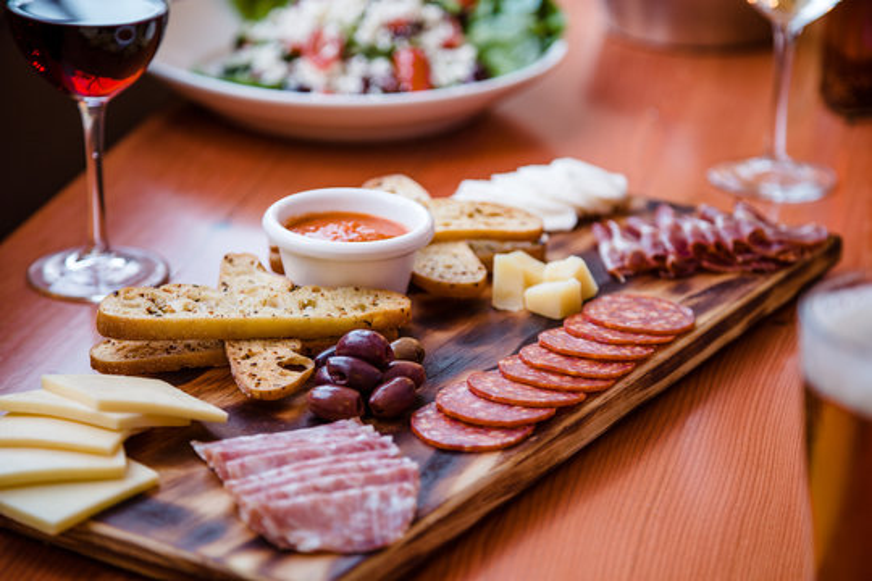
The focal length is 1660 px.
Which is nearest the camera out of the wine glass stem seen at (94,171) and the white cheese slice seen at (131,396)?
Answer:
white cheese slice
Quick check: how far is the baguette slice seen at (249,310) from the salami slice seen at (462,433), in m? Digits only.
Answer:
0.121
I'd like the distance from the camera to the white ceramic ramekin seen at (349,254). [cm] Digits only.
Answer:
74.8
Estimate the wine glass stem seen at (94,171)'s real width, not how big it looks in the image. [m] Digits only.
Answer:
0.008
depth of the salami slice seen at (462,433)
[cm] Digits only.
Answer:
67.1
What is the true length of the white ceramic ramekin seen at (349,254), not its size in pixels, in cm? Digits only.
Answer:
7.4
